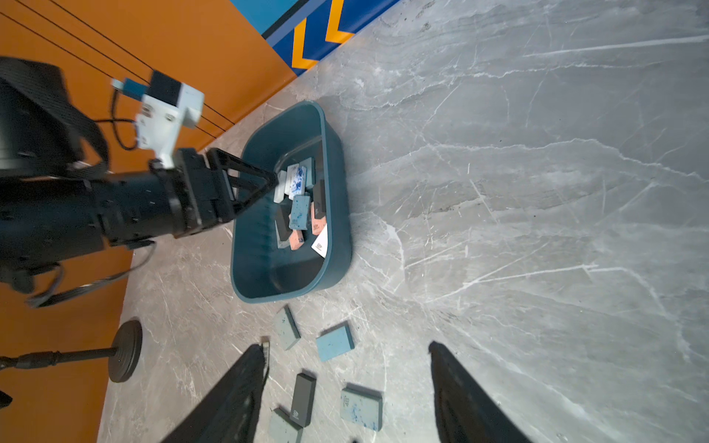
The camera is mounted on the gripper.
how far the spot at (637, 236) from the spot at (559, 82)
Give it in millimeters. 149 millimeters
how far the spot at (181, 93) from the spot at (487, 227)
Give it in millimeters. 325 millimeters
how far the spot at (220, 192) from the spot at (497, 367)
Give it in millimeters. 284 millimeters
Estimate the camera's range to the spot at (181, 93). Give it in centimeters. 24.2 centimeters
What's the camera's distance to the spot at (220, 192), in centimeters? 22.8 centimeters
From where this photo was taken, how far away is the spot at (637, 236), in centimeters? 19.0 centimeters
